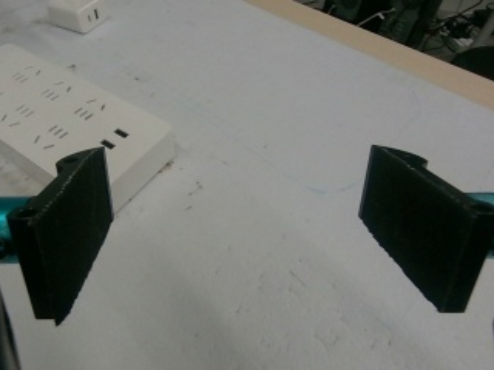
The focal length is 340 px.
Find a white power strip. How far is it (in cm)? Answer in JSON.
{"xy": [36, 111], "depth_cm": 26.7}
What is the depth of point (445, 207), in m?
0.077
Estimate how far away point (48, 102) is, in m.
0.274
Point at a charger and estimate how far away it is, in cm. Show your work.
Pixel: (76, 16)
Edges: (50, 16), (105, 16)
Size in pixels = 105 - 50 = 55 px
Physical size ≈ 6.6 cm
Distance = focal length * physical size / size in pixels = 340 * 6.6 / 55 = 40.8 cm
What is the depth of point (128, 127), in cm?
25.3
